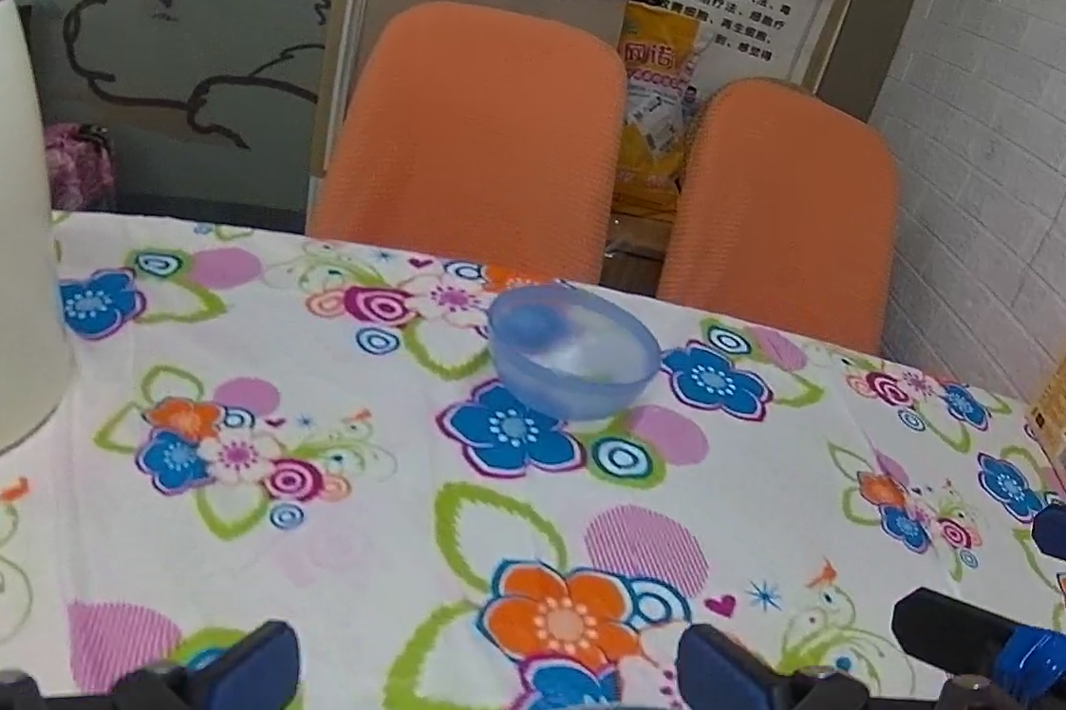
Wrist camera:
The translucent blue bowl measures 9.2 centimetres across.
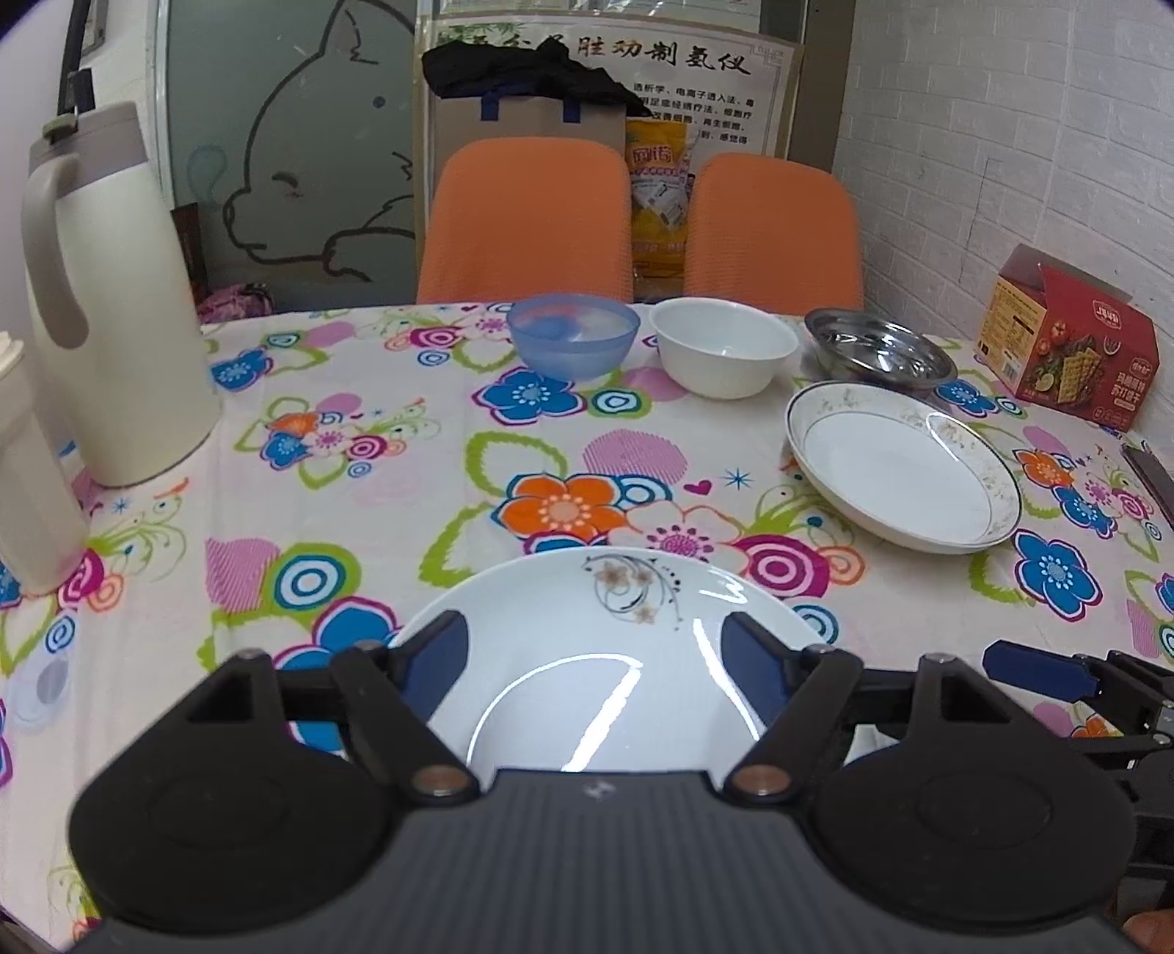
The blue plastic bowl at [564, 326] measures 8.5 centimetres across.
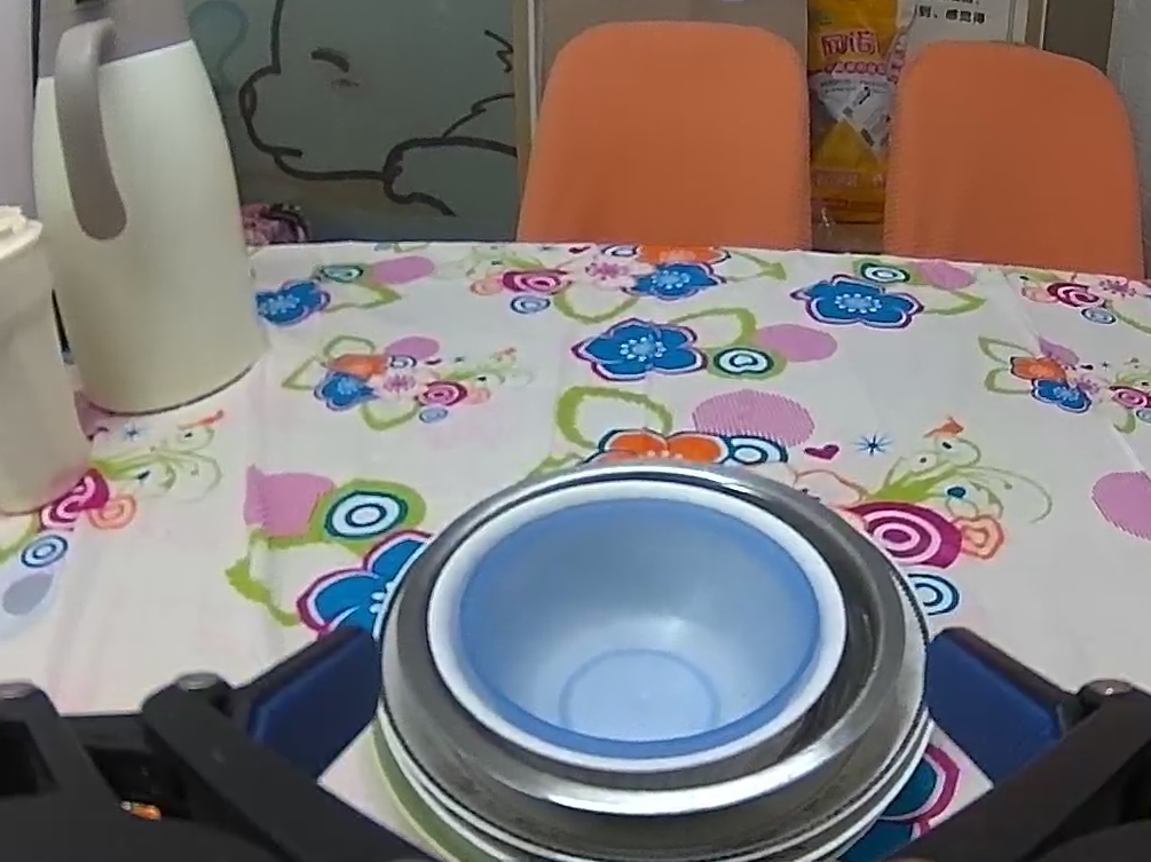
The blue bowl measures 11.4 centimetres across.
